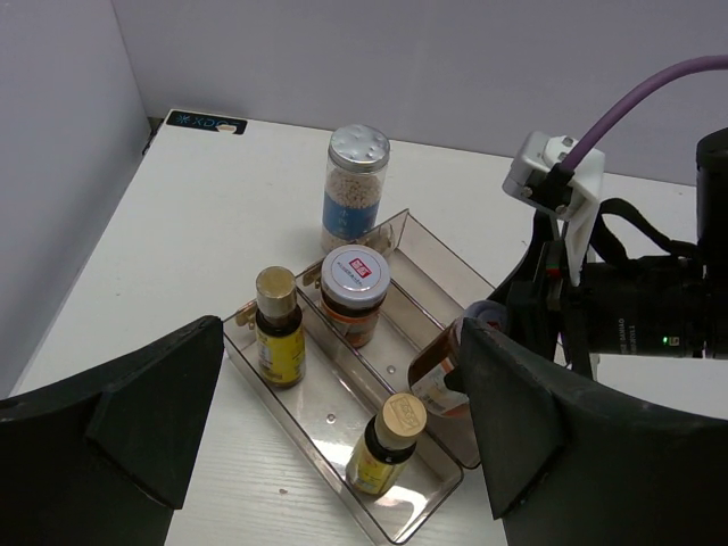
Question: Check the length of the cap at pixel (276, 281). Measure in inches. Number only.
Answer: 1.5

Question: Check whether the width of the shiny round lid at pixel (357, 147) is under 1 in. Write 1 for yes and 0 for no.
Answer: 0

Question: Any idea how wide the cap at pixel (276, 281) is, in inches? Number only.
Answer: 1.0

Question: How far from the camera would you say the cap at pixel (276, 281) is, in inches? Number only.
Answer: 12.3

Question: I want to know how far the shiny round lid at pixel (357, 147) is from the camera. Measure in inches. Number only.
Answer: 16.4

